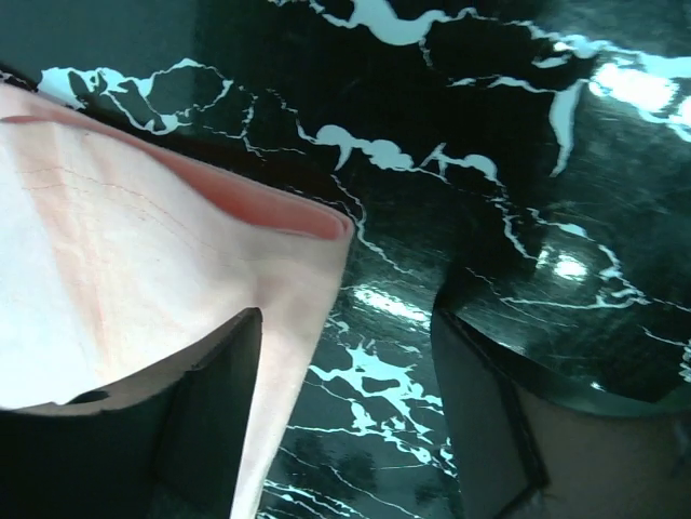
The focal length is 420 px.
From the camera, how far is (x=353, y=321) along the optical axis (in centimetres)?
16.3

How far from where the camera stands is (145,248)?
16.5cm

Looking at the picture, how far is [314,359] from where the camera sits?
0.595 feet

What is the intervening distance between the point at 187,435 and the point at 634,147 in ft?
0.40

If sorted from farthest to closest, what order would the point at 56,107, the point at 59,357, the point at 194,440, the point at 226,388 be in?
the point at 59,357
the point at 56,107
the point at 226,388
the point at 194,440

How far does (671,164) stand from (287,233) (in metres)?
0.11

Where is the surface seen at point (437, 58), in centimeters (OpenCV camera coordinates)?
(2.2, -5.1, 10.4)

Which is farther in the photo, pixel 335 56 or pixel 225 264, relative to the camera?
pixel 225 264

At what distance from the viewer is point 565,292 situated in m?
0.13

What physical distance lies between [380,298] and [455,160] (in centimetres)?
5.7

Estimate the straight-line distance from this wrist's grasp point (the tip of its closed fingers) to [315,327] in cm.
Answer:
2.2

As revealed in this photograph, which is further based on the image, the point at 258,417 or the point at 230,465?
the point at 258,417

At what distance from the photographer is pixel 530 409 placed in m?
0.07

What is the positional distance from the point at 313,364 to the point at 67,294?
122 millimetres

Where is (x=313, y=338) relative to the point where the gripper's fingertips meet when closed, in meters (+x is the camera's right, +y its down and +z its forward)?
(-0.013, 0.011, 0.023)

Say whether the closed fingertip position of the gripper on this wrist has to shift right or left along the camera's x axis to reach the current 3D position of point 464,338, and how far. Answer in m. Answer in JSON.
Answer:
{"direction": "right", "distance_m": 0.032}

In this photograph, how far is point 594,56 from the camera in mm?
95

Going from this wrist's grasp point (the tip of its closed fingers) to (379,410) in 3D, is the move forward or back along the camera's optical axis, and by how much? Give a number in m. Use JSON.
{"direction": "forward", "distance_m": 0.040}

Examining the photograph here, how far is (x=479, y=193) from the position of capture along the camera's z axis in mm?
121

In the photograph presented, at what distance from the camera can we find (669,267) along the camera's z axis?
0.12 m

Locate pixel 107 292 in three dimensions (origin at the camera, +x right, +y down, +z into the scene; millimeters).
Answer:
(-108, 13, 186)

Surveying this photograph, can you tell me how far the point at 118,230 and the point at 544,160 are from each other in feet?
0.50

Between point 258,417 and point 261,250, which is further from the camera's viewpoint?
point 258,417

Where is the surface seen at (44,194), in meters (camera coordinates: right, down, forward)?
(-0.120, -0.027, 0.164)

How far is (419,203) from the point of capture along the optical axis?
0.419 ft

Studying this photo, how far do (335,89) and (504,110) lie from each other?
0.147 feet

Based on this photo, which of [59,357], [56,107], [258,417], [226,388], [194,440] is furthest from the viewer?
[59,357]
